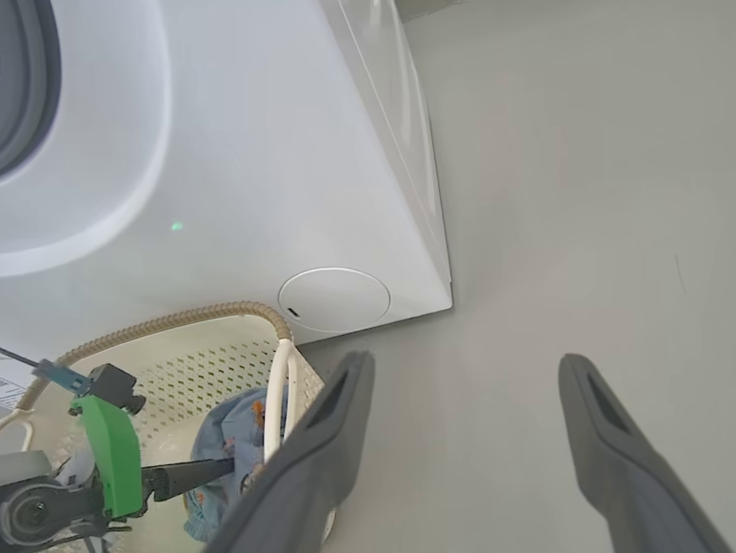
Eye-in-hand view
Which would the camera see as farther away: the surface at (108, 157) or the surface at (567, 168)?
surface at (567, 168)
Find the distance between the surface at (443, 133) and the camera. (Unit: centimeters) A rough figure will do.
71
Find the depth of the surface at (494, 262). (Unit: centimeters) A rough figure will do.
51
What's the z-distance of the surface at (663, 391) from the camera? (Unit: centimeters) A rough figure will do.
35
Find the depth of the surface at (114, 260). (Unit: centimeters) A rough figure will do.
42
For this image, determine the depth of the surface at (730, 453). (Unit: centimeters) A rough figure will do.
30
